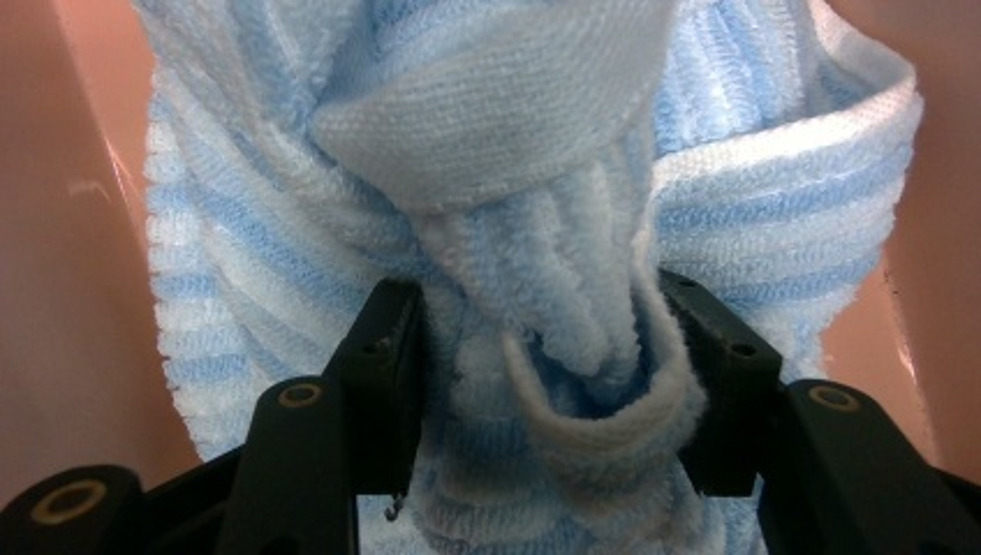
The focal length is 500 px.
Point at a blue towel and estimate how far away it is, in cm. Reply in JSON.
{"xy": [510, 151], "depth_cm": 7.2}
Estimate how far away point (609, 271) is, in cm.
7.8
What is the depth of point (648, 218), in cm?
8.8
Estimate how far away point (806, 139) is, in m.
0.084
